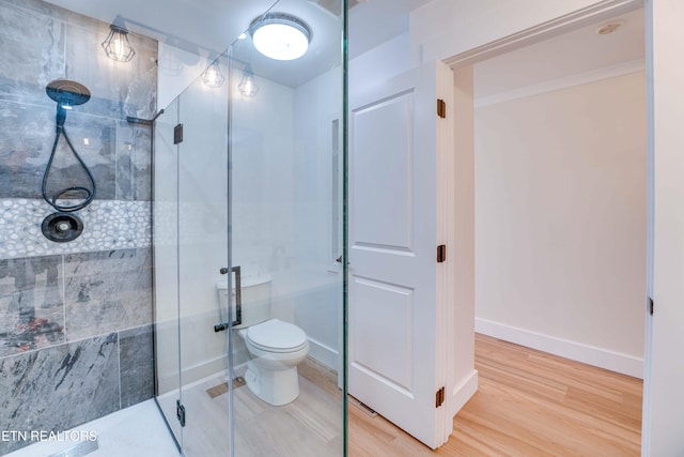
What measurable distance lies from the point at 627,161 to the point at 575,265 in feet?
2.83

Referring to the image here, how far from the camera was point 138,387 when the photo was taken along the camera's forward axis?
1.82 m

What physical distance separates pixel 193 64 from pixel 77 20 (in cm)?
57

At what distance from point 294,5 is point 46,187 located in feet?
5.03

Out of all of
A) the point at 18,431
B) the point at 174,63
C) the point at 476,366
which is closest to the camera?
the point at 18,431

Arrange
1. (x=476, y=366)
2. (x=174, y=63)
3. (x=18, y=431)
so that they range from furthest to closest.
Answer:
(x=476, y=366) > (x=174, y=63) > (x=18, y=431)

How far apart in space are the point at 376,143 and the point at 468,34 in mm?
674

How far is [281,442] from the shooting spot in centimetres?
133

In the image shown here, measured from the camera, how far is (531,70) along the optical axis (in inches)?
89.7

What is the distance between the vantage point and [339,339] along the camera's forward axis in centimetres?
117

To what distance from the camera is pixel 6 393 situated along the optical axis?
143 centimetres

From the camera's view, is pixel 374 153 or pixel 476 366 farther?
pixel 476 366

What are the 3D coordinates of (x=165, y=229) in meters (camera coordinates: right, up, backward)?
(-1.10, -0.01, -1.83)

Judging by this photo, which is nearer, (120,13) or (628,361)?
(120,13)

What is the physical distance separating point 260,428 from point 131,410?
0.96 m

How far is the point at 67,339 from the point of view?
1.59 meters

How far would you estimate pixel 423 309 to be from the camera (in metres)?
1.54

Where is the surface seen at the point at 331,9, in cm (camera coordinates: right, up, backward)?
(-4, 82, -110)

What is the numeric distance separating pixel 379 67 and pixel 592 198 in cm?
195

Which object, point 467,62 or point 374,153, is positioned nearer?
point 467,62

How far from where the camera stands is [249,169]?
1.55 metres

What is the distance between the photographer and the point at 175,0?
5.06 feet

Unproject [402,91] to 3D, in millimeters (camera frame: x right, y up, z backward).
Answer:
(330, 747, -1605)
